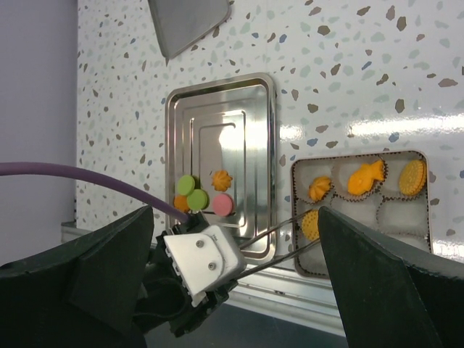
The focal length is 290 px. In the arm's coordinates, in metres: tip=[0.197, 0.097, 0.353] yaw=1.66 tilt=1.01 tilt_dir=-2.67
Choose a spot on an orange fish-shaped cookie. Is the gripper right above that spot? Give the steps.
Orange fish-shaped cookie: pixel (361, 180)
Spot straight below the gripper: (346, 194)
Offset right in the image ≈ 0.022 m
Offset up in the image ≈ 0.021 m
Image right, in the arm's axes = (cos(yaw), sin(yaw)) = (cos(1.66), sin(1.66)) = (-0.089, 0.996)
Image up, in the arm's axes = (-sin(yaw), cos(yaw)) = (-0.996, -0.089)
Move = offset right * image right + offset up * image up = 0.022 * (-0.089, 0.996) + 0.021 * (-0.996, -0.089) = (-0.023, 0.020) m
Goal = tip + move = (0.197, 0.097) + (-0.023, 0.020) = (0.174, 0.117) m
Length of the move = sqrt((-0.023)^2 + 0.020^2) = 0.030 m
Lined up (within 0.02 m)? 0.030 >= 0.02, so no
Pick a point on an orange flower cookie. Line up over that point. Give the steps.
Orange flower cookie: pixel (221, 179)
Spot straight below the gripper: (346, 194)
Offset right in the image ≈ -0.232 m
Offset up in the image ≈ 0.025 m
Image right, in the arm's axes = (cos(yaw), sin(yaw)) = (cos(1.66), sin(1.66)) = (-0.089, 0.996)
Image up, in the arm's axes = (-sin(yaw), cos(yaw)) = (-0.996, -0.089)
Move = offset right * image right + offset up * image up = -0.232 * (-0.089, 0.996) + 0.025 * (-0.996, -0.089) = (-0.004, -0.233) m
Goal = tip + move = (0.197, 0.097) + (-0.004, -0.233) = (0.193, -0.136) m
Length of the move = sqrt((-0.004)^2 + (-0.233)^2) = 0.233 m
Lined up before the move (within 0.02 m)? 0.233 >= 0.02, so no
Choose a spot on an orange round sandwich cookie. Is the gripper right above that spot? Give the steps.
Orange round sandwich cookie: pixel (413, 177)
Spot straight below the gripper: (346, 194)
Offset right in the image ≈ 0.087 m
Offset up in the image ≈ 0.024 m
Image right, in the arm's axes = (cos(yaw), sin(yaw)) = (cos(1.66), sin(1.66)) = (-0.089, 0.996)
Image up, in the arm's axes = (-sin(yaw), cos(yaw)) = (-0.996, -0.089)
Move = offset right * image right + offset up * image up = 0.087 * (-0.089, 0.996) + 0.024 * (-0.996, -0.089) = (-0.032, 0.085) m
Goal = tip + move = (0.197, 0.097) + (-0.032, 0.085) = (0.165, 0.182) m
Length of the move = sqrt((-0.032)^2 + 0.085^2) = 0.091 m
Lined up (within 0.02 m)? 0.091 >= 0.02, so no
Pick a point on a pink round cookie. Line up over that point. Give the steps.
Pink round cookie: pixel (222, 202)
Spot straight below the gripper: (346, 194)
Offset right in the image ≈ -0.231 m
Offset up in the image ≈ -0.021 m
Image right, in the arm's axes = (cos(yaw), sin(yaw)) = (cos(1.66), sin(1.66)) = (-0.089, 0.996)
Image up, in the arm's axes = (-sin(yaw), cos(yaw)) = (-0.996, -0.089)
Move = offset right * image right + offset up * image up = -0.231 * (-0.089, 0.996) + (-0.021) * (-0.996, -0.089) = (0.041, -0.228) m
Goal = tip + move = (0.197, 0.097) + (0.041, -0.228) = (0.238, -0.131) m
Length of the move = sqrt(0.041^2 + (-0.228)^2) = 0.232 m
Lined up before the move (within 0.02 m)? 0.232 >= 0.02, so no
